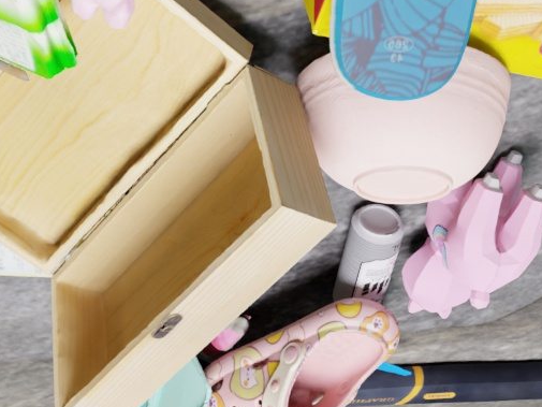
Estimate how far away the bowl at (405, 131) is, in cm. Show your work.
Edge pixels: (297, 88), (510, 88)
Real span ≈ 14.5 cm
Apparent span = 510 - 297 = 213 px
Focal length ≈ 980 px
Depth = focal length · real span / apparent span = 980 · 14.5 / 213 = 66.7 cm
